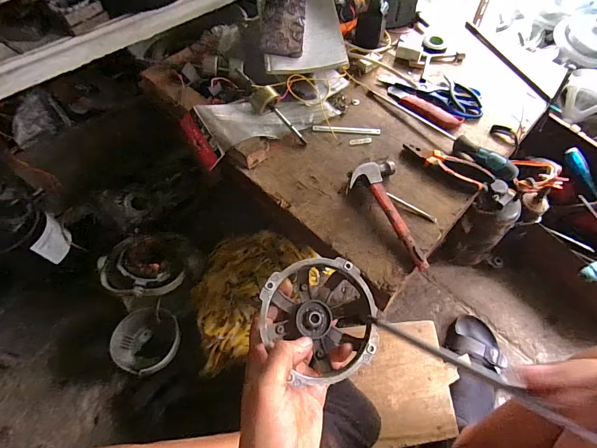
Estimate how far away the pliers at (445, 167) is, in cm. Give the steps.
Edge pixels: (403, 143), (488, 183)
Physical size across the line of sight: about 15.8 cm
Size in the image = sqrt((488 - 403)^2 + (183 - 143)^2) = 94 px
Focal length: about 350 px
Depth = focal length * physical size / size in the image = 350 * 15.8 / 94 = 58.8 cm
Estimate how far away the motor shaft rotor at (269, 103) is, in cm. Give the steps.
Edge pixels: (233, 69), (306, 145)
Physical size across the line of sight: about 18.5 cm
Size in the image = sqrt((306 - 233)^2 + (145 - 69)^2) = 105 px
Depth = focal length * physical size / size in the image = 350 * 18.5 / 105 = 61.7 cm
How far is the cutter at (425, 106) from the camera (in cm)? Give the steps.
Edge pixels: (387, 90), (459, 127)
Physical size across the line of sight: about 15.5 cm
Size in the image = sqrt((459 - 387)^2 + (127 - 90)^2) = 81 px
Depth = focal length * physical size / size in the image = 350 * 15.5 / 81 = 67.0 cm
